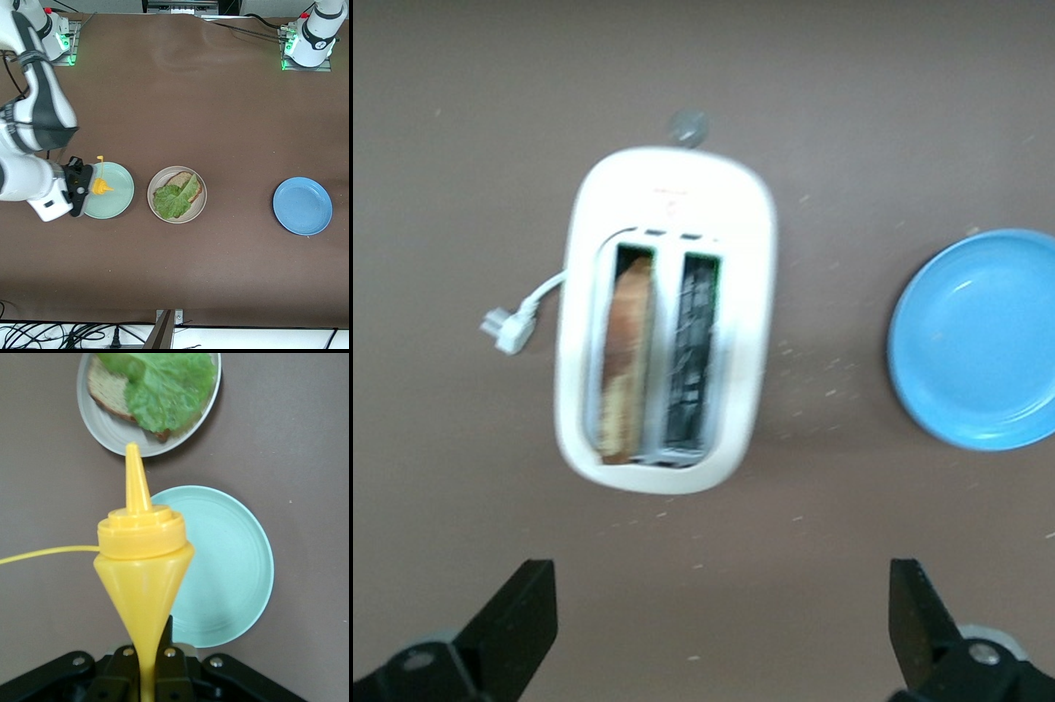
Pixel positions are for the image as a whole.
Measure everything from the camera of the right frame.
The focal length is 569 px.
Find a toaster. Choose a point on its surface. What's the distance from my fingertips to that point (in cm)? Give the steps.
Where the fingertips would meet: at (724, 571), depth ≈ 16.4 cm
Toaster: at (666, 326), depth ≈ 35.9 cm
Ahead = object depth − fingertip depth = 35.9 − 16.4 = 19.5 cm
Right of the fingertips ≈ -4.9 cm
Down from the fingertips ≈ -8.2 cm
Total distance = √(ahead² + right² + down²) = √(19.5² + (-4.9)² + (-8.2)²) = 21.7 cm
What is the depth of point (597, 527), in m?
0.545
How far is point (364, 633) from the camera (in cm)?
55.6
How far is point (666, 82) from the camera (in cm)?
48.3
